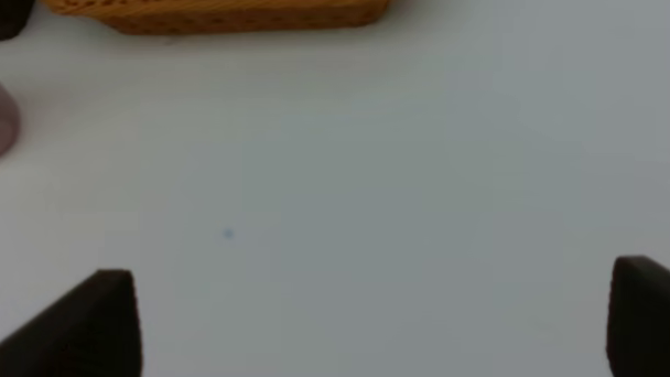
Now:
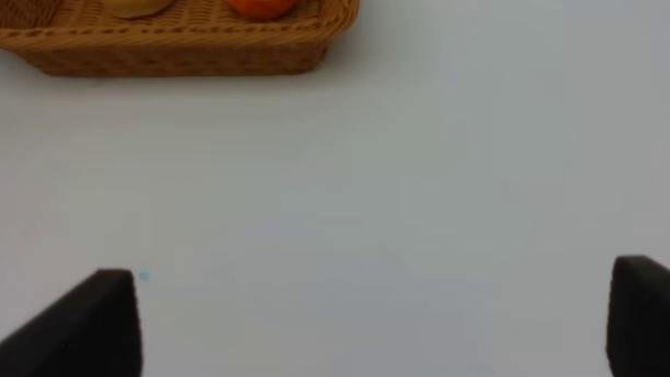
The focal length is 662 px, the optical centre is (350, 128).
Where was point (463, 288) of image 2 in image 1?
[528, 247]
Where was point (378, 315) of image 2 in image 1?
[447, 273]
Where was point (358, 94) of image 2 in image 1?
[423, 45]
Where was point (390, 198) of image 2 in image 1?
[456, 156]
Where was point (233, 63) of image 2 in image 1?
[297, 19]
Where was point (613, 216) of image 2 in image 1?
out of view
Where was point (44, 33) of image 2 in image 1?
[118, 1]
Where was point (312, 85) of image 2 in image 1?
[376, 37]
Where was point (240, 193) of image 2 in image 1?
[312, 152]
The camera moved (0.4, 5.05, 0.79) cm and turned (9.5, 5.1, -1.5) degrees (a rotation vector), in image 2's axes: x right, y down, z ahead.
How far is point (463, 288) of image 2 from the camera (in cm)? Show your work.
In image 1: (528, 247)
Lens distortion: small
Corrected for the turn = (528, 247) rotated by (-9.5, -5.1, 1.5) degrees = (468, 365)
Disparity in y = 365 − 288 = 77 px
Pixels from centre = 365 − 128 = 237 px
Depth = (focal length × move down − pixels from centre × move ahead) / disparity = (662 × 5.05 − 237 × 0.79) / 77 = (3343.1 − 187.23) / 77 = 3155.87 / 77 = 41.0 cm
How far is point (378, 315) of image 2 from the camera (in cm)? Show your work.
In image 1: (447, 273)
Lens distortion: small
Corrected for the turn = (447, 273) rotated by (-9.5, -5.1, 1.5) degrees = (385, 394)
Disparity in y = 394 − 315 = 79 px
Pixels from centre = 394 − 128 = 266 px
Depth = (focal length × move down − pixels from centre × move ahead) / disparity = (662 × 5.05 − 266 × 0.79) / 79 = (3343.1 − 210.14) / 79 = 3132.96 / 79 = 39.7 cm
